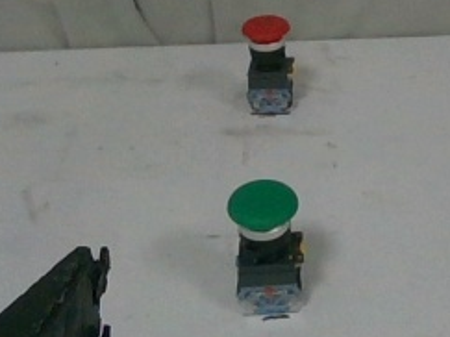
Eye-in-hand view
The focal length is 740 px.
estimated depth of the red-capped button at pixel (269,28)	58 centimetres
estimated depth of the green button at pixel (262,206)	39 centimetres
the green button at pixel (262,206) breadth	4 centimetres
